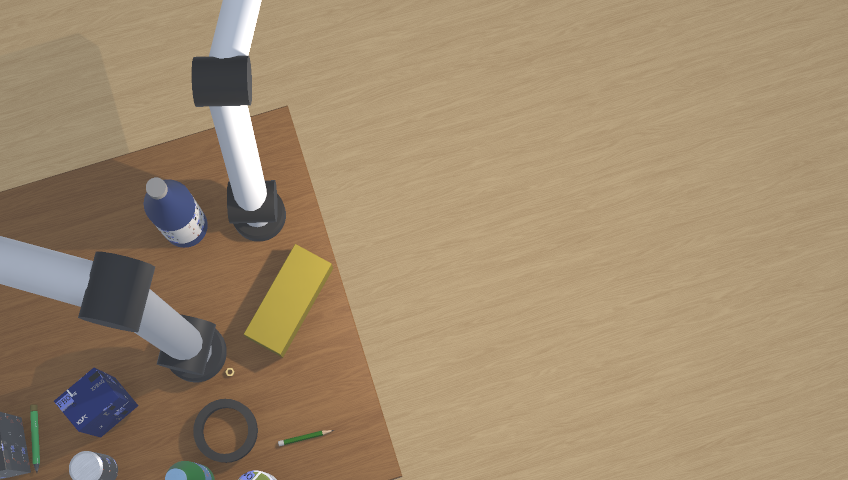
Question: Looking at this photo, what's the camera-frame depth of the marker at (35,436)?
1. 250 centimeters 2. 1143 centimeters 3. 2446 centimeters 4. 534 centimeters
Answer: 1.

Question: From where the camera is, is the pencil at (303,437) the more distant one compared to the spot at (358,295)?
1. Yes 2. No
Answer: 2.

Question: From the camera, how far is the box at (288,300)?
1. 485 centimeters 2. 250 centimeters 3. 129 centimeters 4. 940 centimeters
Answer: 2.

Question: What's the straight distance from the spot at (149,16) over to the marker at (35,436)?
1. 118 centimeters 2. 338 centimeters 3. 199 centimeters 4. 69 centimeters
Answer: 1.

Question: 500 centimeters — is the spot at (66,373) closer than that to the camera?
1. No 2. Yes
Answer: 2.

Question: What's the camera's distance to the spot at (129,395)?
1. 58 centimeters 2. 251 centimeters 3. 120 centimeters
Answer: 2.

